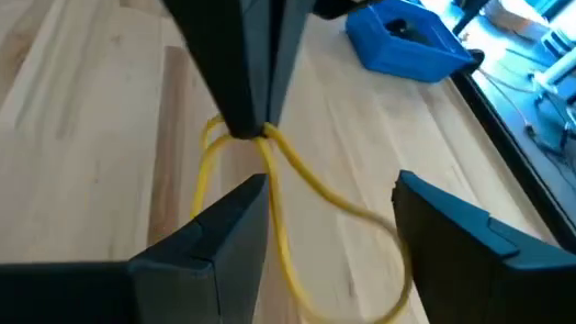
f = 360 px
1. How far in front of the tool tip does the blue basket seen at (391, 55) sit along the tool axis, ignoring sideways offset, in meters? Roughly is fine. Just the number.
0.33
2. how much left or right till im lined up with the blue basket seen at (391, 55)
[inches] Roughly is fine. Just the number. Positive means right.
4
